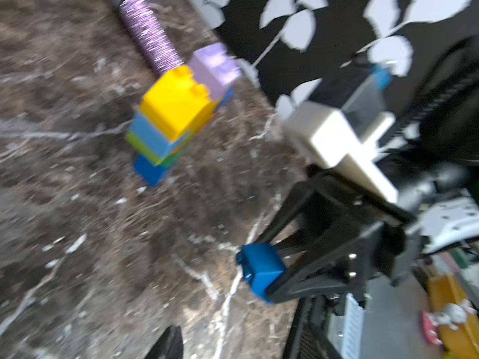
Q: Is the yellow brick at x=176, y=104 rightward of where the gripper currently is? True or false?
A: False
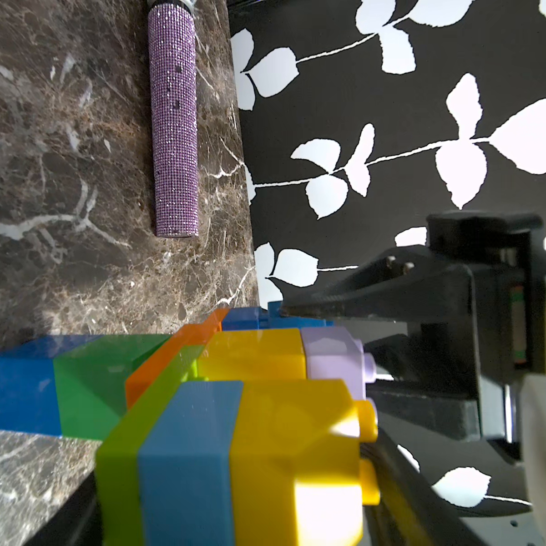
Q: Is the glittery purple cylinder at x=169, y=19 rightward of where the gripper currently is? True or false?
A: False
